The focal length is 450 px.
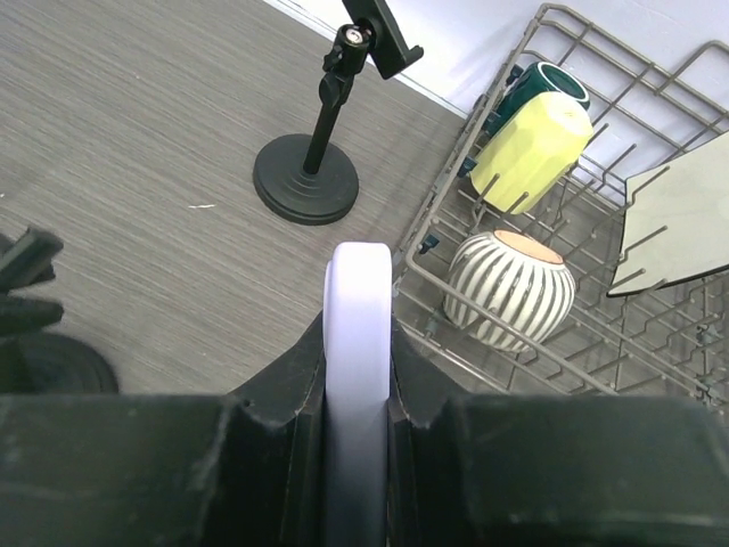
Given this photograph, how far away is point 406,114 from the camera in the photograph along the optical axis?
1.896ft

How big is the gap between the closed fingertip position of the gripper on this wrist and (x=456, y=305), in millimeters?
221

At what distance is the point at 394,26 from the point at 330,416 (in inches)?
12.77

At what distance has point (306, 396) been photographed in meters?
0.083

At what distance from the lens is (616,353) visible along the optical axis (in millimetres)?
498

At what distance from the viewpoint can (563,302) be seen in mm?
333

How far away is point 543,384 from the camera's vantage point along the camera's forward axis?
0.417 metres

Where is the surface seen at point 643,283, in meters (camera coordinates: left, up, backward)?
(-0.280, -0.010, -0.447)

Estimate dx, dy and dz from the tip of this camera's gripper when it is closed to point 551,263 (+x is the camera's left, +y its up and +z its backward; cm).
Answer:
(-14.3, 2.5, -18.7)

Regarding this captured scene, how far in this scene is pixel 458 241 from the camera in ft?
1.571

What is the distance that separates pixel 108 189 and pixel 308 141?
199 millimetres

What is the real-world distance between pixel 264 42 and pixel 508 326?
0.481 m

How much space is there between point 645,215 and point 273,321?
0.436m

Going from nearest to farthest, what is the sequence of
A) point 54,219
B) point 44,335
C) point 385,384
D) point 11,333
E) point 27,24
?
point 385,384, point 11,333, point 44,335, point 54,219, point 27,24

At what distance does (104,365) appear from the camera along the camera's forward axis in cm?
32.8

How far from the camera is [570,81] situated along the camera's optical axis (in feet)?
1.640

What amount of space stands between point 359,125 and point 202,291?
0.282 m

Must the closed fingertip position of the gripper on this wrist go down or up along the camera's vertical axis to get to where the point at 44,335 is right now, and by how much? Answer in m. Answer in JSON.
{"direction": "down", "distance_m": 0.028}

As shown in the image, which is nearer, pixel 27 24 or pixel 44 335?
pixel 44 335

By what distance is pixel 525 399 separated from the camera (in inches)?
1.33

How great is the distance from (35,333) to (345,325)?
1.073 ft

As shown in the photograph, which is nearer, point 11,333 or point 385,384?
point 385,384

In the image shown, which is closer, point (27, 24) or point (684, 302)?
point (27, 24)

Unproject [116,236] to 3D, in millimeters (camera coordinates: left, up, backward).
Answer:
(216, 32, -384)

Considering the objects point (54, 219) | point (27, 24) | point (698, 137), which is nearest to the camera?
point (54, 219)

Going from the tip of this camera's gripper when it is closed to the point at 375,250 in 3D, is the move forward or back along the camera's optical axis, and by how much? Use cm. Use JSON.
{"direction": "back", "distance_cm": 5.0}

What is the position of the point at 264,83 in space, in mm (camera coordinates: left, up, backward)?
(119, 223, -523)
